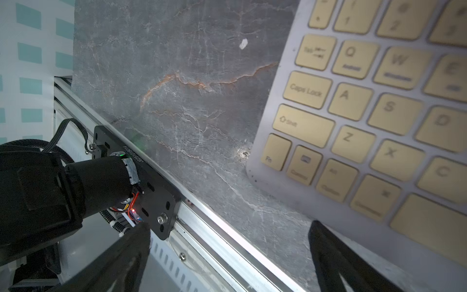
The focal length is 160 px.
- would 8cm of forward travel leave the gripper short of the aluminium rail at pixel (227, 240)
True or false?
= false
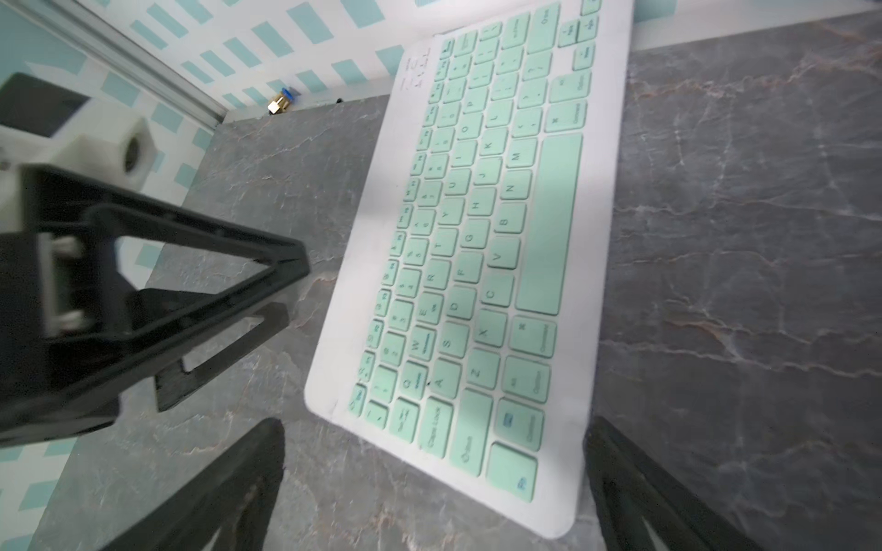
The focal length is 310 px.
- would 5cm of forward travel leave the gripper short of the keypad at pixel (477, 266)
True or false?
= true
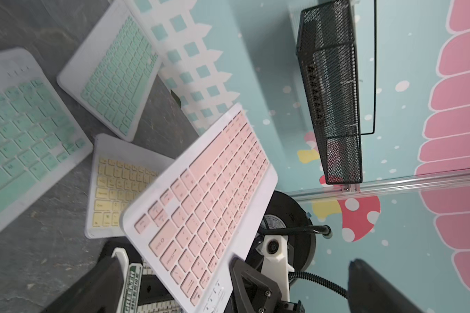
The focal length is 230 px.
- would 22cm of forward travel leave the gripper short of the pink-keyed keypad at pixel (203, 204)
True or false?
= false
